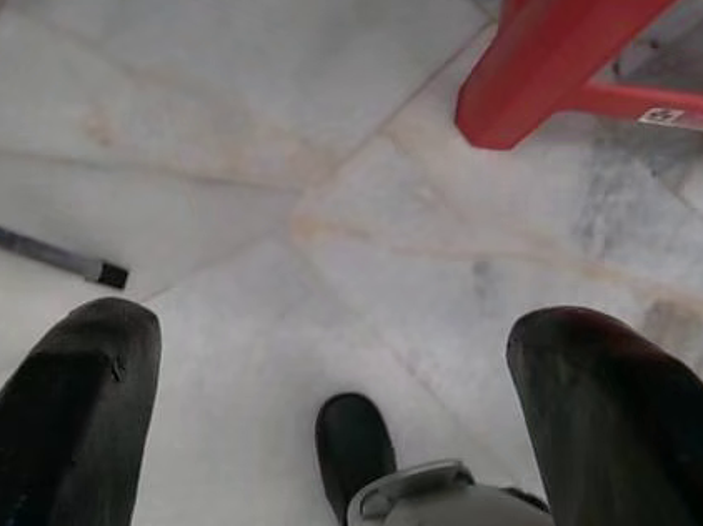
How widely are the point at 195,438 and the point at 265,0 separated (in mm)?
451

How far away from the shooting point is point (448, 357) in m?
0.67

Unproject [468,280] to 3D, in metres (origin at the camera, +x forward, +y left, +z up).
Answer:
(0.678, -0.114, -0.018)

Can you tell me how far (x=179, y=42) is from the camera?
2.269ft

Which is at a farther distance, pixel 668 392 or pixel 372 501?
pixel 372 501

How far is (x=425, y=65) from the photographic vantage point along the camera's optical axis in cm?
70.5

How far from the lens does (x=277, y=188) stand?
0.68 m

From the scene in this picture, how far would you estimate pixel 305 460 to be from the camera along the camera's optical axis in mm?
639

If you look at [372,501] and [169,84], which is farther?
[169,84]

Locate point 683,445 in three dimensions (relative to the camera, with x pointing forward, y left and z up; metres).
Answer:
(0.067, -0.032, -0.017)

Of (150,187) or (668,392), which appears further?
(150,187)

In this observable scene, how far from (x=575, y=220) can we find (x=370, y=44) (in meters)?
0.27

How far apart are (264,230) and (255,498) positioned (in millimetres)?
260

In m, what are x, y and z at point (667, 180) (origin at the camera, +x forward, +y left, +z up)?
(0.708, -0.314, 0.082)

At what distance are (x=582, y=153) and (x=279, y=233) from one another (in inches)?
12.39

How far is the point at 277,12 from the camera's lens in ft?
2.31

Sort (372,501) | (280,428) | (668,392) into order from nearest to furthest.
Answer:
(668,392) → (372,501) → (280,428)

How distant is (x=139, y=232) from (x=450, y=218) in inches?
12.21

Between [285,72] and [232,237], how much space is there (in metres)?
0.18

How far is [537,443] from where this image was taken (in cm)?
10.0

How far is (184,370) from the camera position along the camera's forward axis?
0.64 metres

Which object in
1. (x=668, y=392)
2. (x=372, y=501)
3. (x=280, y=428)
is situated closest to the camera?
(x=668, y=392)

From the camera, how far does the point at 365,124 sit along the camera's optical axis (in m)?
0.69
